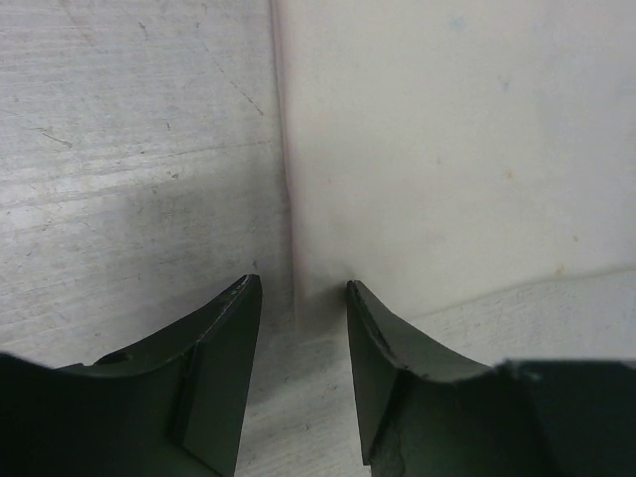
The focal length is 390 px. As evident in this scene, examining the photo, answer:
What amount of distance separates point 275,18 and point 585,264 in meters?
0.212

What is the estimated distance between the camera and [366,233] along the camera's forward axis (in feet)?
0.559

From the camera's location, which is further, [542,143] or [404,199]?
[542,143]

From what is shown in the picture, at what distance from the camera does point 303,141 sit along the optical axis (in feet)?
0.514

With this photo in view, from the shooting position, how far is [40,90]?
12.3 cm

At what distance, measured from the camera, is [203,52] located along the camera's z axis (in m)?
0.140

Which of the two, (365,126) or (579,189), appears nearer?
(365,126)

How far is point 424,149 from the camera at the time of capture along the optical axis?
179 mm

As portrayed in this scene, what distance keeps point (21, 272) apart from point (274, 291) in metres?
0.085

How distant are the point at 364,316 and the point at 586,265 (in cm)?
18.8

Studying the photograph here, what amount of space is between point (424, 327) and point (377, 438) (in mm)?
115

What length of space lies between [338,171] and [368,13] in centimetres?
6.7

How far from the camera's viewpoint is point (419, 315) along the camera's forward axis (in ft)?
0.603

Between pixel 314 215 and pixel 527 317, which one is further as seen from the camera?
pixel 527 317

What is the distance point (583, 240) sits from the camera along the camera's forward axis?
0.224 meters

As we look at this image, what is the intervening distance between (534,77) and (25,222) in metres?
0.232

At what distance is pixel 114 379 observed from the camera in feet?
0.148

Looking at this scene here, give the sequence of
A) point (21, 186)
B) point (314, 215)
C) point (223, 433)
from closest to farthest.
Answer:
point (223, 433)
point (21, 186)
point (314, 215)

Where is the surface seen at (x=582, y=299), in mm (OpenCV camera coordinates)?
(154, 35, 227)

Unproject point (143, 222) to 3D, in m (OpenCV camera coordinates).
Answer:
(-0.061, -0.006, 0.137)

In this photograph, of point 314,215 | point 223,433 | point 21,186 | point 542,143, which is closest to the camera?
point 223,433

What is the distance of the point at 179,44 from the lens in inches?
5.41

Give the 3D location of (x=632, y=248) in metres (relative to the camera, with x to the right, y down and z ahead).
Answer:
(0.194, 0.006, 0.241)
